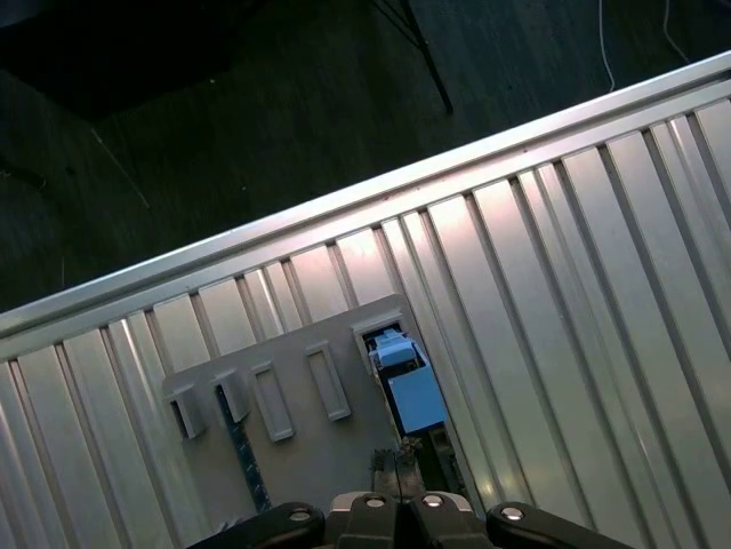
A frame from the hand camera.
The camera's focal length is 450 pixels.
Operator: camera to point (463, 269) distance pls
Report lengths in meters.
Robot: 0.37
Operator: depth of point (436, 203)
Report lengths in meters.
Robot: 0.37
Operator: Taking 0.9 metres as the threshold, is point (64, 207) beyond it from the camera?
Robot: Yes
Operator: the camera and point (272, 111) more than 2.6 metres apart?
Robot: No
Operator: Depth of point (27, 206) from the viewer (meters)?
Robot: 1.20
